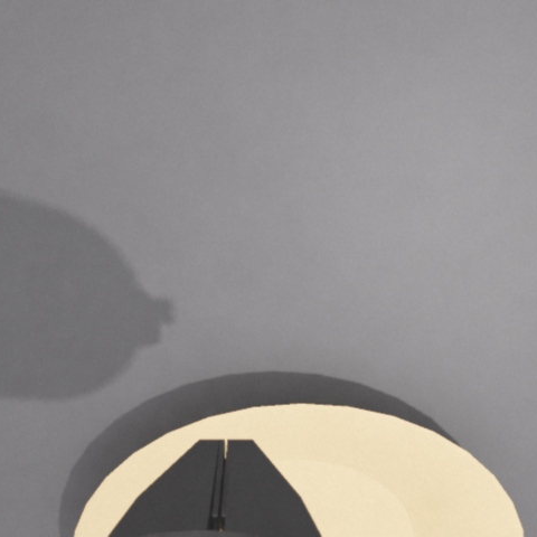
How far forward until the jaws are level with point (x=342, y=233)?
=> 7.1 centimeters.
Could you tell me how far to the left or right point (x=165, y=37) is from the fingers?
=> Left 2.4 centimeters.
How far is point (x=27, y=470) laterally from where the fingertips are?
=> Left 11.6 centimeters.
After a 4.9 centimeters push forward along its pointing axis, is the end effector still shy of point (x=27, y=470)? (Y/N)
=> Y.
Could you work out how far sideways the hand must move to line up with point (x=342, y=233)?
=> Right 4.7 centimeters.
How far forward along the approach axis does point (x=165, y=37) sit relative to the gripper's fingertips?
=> 6.9 centimeters.
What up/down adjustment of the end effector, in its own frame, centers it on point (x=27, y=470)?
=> Down 8.2 centimeters.
